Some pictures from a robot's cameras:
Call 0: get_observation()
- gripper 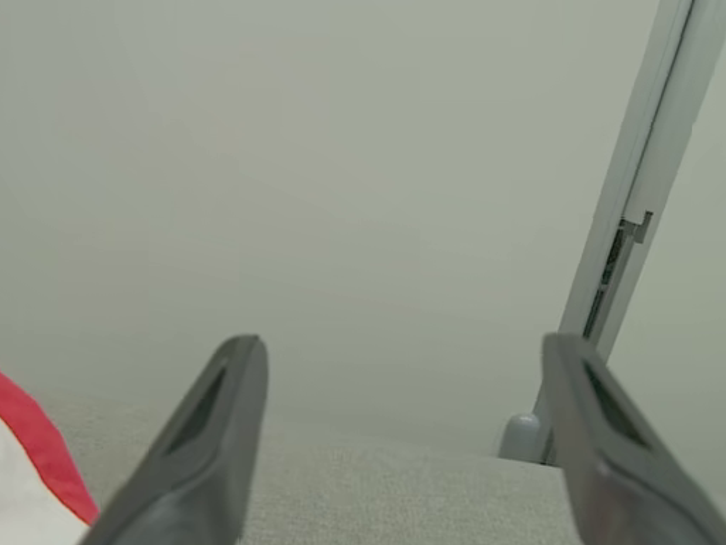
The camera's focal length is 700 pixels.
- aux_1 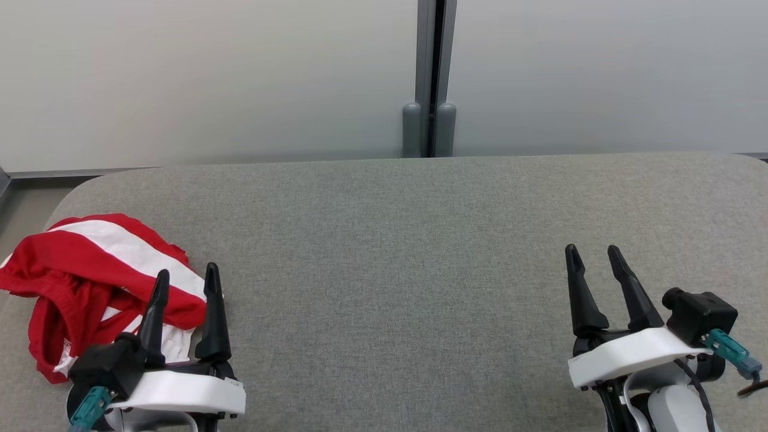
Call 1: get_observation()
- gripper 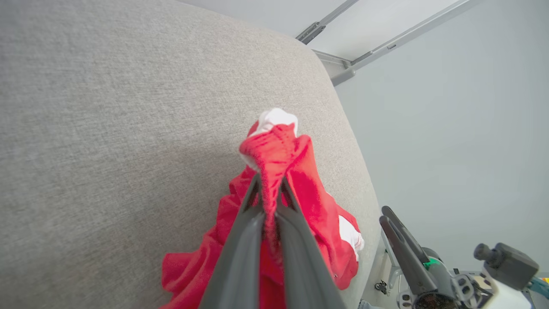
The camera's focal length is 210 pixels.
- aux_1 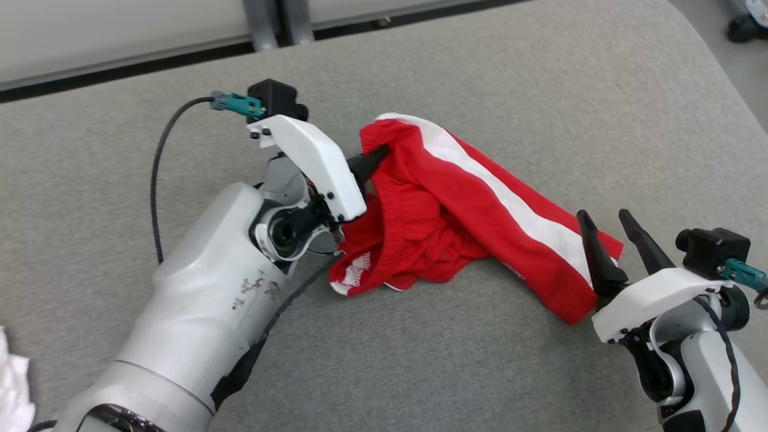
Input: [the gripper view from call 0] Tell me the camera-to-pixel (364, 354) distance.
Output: 76.5 centimetres
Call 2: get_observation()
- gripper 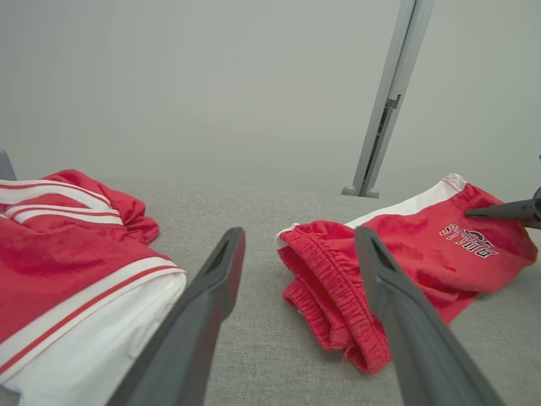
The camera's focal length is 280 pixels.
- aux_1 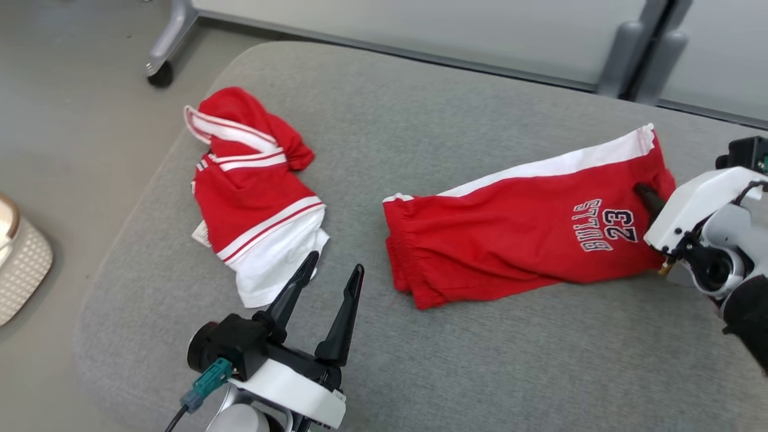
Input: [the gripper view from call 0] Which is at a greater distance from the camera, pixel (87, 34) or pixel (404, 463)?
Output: pixel (87, 34)
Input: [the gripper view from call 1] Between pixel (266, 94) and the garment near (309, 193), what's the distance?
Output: 18.1 centimetres
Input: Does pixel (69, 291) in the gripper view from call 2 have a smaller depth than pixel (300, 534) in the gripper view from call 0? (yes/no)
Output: yes
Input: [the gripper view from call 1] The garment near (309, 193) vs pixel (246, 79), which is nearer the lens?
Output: the garment near (309, 193)
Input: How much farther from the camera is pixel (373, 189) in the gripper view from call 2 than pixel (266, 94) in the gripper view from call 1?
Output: 50.1 centimetres
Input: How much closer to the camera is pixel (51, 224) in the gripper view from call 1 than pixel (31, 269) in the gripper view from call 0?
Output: 64.2 centimetres
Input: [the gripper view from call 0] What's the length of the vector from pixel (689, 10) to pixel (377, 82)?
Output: 31.1 centimetres
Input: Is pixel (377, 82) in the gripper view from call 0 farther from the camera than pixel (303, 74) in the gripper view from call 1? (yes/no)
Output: yes
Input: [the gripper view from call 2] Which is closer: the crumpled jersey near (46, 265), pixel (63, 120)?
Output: the crumpled jersey near (46, 265)
